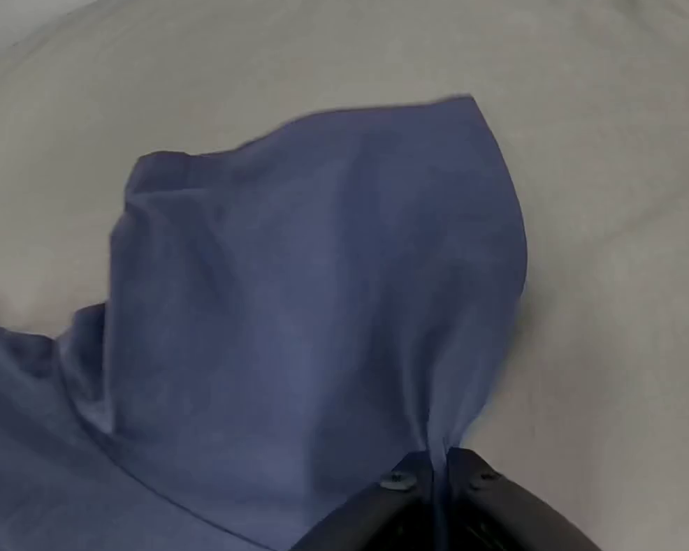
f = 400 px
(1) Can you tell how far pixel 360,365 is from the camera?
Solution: 12.4 centimeters
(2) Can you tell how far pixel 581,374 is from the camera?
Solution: 10.9 centimeters
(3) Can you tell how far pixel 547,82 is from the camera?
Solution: 17.9 centimeters
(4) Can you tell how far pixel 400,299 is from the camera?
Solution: 13.1 centimeters
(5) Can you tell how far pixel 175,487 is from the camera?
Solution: 12.5 centimeters
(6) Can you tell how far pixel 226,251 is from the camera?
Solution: 15.8 centimeters
